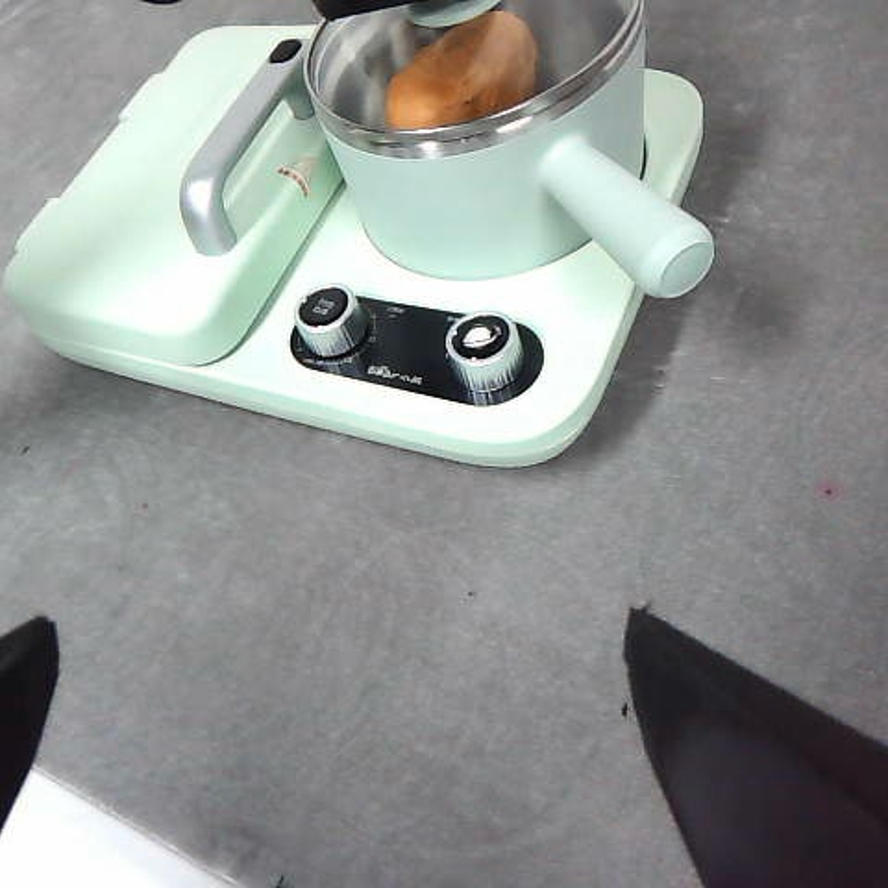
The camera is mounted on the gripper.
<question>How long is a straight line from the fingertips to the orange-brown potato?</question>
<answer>333 mm</answer>
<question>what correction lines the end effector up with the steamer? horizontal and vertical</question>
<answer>right: 58 mm, up: 48 mm</answer>
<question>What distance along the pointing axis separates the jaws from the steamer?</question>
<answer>280 mm</answer>
